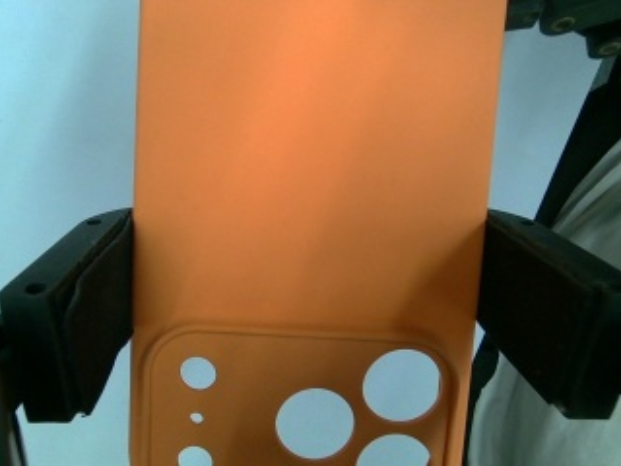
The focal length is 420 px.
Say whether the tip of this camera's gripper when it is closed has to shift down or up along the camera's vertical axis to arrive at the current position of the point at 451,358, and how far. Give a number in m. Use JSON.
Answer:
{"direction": "down", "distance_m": 0.020}

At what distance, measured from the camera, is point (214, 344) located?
82mm

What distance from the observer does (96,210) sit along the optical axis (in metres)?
0.188

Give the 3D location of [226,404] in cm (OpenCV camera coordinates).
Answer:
(-1.7, 3.4, 8.3)

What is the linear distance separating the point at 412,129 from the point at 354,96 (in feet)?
0.043

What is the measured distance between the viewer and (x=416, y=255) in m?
0.085

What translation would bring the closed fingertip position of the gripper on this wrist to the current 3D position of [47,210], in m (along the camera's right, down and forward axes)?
(-0.123, -0.017, 0.071)

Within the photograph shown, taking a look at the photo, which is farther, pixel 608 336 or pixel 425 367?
pixel 425 367

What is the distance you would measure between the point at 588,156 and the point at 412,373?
211 millimetres

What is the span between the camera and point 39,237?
18.4 centimetres

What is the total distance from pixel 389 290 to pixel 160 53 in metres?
0.064

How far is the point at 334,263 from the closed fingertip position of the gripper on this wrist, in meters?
0.030

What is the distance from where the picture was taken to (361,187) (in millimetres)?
83

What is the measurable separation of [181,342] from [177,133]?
0.135 ft

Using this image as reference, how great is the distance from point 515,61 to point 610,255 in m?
0.128

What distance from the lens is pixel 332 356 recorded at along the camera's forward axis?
0.277 ft

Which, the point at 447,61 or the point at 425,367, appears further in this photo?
the point at 425,367

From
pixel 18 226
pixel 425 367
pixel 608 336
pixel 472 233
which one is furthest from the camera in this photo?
pixel 425 367

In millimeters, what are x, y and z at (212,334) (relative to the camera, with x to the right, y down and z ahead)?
(-19, 20, 82)

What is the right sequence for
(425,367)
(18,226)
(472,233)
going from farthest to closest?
(425,367)
(18,226)
(472,233)

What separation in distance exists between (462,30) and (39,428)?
0.756ft

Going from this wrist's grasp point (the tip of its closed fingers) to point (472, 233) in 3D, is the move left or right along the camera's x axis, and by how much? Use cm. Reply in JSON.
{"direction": "right", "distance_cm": 3.1}

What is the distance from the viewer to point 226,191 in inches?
3.16

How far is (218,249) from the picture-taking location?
8.1cm

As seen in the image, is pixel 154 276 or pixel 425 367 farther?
pixel 425 367

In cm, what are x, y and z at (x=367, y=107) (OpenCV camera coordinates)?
(1.1, -2.4, 8.2)

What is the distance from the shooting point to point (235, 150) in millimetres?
80
